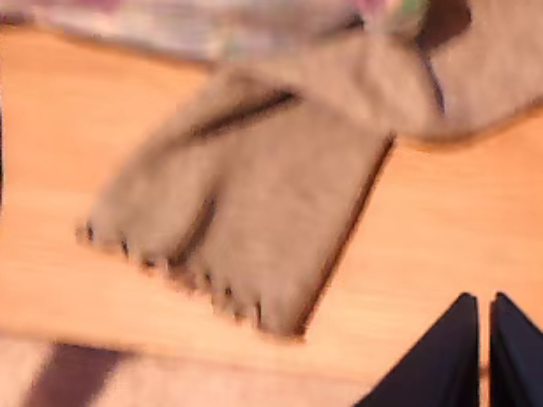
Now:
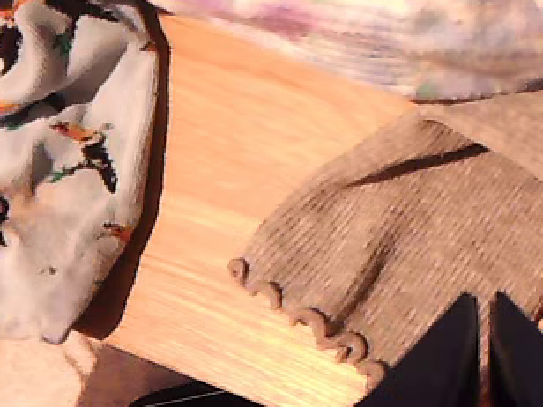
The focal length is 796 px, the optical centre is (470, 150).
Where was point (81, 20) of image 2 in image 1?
out of view
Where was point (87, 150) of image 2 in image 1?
out of view
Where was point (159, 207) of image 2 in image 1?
[2, 198]
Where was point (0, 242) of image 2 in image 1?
out of view
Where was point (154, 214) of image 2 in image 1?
out of view
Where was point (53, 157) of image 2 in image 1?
out of view
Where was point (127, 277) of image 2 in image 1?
out of view
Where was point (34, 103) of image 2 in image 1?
out of view
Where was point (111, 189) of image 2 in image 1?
out of view
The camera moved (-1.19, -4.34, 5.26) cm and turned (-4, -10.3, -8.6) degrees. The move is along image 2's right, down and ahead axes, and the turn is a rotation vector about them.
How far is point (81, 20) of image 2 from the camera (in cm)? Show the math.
In image 1: out of view, so can't triangulate
Depth by eye ≈ 25.4 cm
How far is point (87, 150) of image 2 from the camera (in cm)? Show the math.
In image 1: out of view, so can't triangulate
Depth by eye ≈ 25.1 cm
